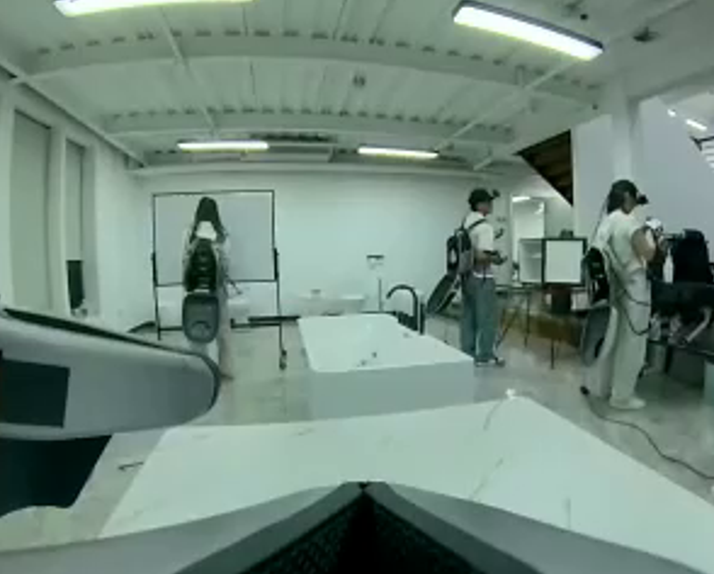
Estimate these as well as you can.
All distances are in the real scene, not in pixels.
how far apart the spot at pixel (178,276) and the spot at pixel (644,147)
Around 5.00 meters

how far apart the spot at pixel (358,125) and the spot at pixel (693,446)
Around 4.65 meters

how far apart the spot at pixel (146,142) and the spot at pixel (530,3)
Around 4.97 meters

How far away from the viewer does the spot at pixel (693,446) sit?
Around 1.53 meters

